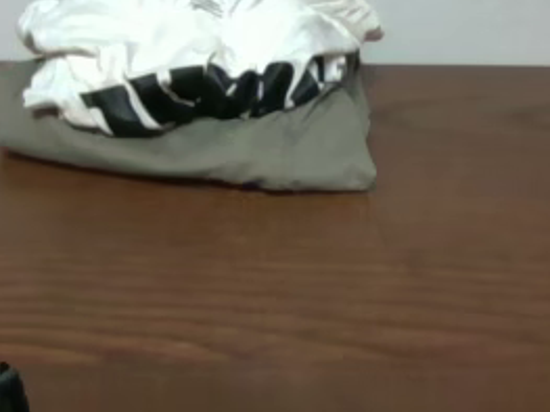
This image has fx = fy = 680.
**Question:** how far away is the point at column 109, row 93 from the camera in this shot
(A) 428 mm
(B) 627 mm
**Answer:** A

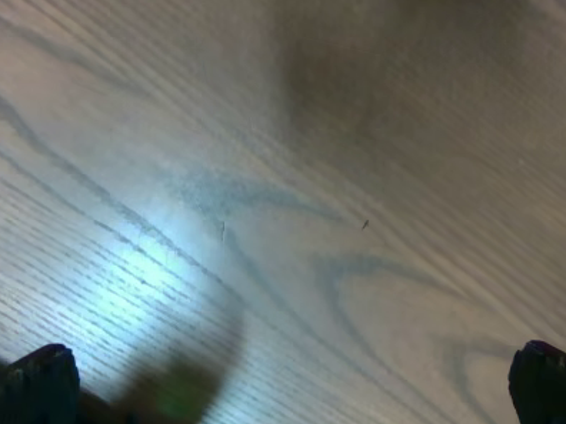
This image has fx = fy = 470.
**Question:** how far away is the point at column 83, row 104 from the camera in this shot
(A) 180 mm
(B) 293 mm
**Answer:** B

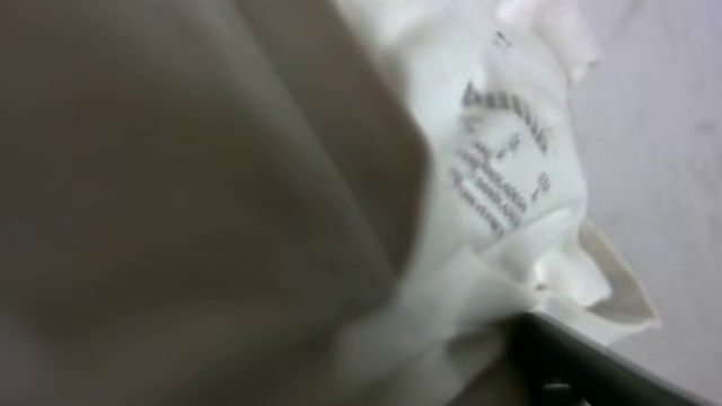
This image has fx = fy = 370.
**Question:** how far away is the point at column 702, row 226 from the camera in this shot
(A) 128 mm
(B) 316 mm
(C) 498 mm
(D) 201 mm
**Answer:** D

